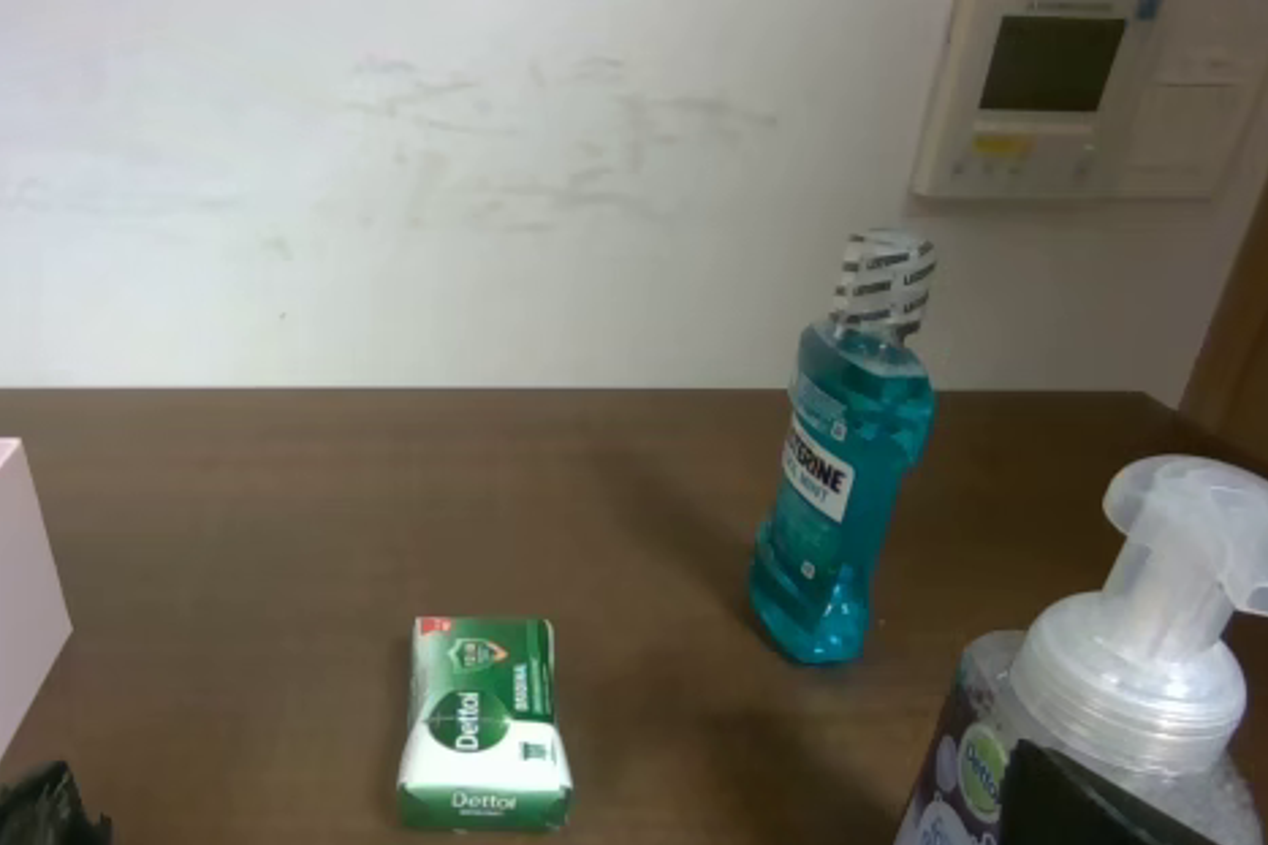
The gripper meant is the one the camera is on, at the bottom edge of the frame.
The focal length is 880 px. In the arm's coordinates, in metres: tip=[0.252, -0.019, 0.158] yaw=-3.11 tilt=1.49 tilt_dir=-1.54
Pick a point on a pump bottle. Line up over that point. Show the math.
Pump bottle: pixel (1117, 688)
Spot straight below the gripper: below the image
Offset right in the image ≈ 0.136 m
Offset up in the image ≈ 0.081 m
Image right, in the arm's axes = (cos(yaw), sin(yaw)) = (cos(-3.11), sin(-3.11)) = (-1.000, -0.032)
Image up, in the arm's axes = (-sin(yaw), cos(yaw)) = (0.032, -1.000)
Move = offset right × image right + offset up × image up = 0.136 × (-1.000, -0.032) + 0.081 × (0.032, -1.000) = (-0.133, -0.085) m
New position = tip + move = (0.252, -0.019) + (-0.133, -0.085) = (0.119, -0.104) m
Length of the move = √((-0.133)² + (-0.085)²) = 0.158 m
Lined up before the move (within 0.02 m)? 0.158 ≥ 0.02, so no
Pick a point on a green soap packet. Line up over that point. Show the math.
Green soap packet: pixel (481, 778)
Spot straight below the gripper: below the image
Offset right in the image ≈ -0.005 m
Offset up in the image ≈ 0.137 m
Image right, in the arm's axes = (cos(yaw), sin(yaw)) = (cos(-3.11), sin(-3.11)) = (-1.000, -0.032)
Image up, in the arm's axes = (-sin(yaw), cos(yaw)) = (0.032, -1.000)
Move = offset right × image right + offset up × image up = -0.005 × (-1.000, -0.032) + 0.137 × (0.032, -1.000) = (0.009, -0.137) m
New position = tip + move = (0.252, -0.019) + (0.009, -0.137) = (0.261, -0.156) m
Length of the move = √(0.009² + (-0.137)²) = 0.137 m
Lined up before the move (within 0.02 m)? 0.137 ≥ 0.02, so no
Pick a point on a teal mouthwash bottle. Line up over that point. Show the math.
Teal mouthwash bottle: pixel (862, 389)
Spot straight below the gripper: below the image
Offset right in the image ≈ 0.133 m
Offset up in the image ≈ 0.239 m
Image right, in the arm's axes = (cos(yaw), sin(yaw)) = (cos(-3.11), sin(-3.11)) = (-1.000, -0.032)
Image up, in the arm's axes = (-sin(yaw), cos(yaw)) = (0.032, -1.000)
Move = offset right × image right + offset up × image up = 0.133 × (-1.000, -0.032) + 0.239 × (0.032, -1.000) = (-0.125, -0.243) m
New position = tip + move = (0.252, -0.019) + (-0.125, -0.243) = (0.127, -0.262) m
Length of the move = √((-0.125)² + (-0.243)²) = 0.273 m
Lined up before the move (within 0.02 m)? 0.273 ≥ 0.02, so no
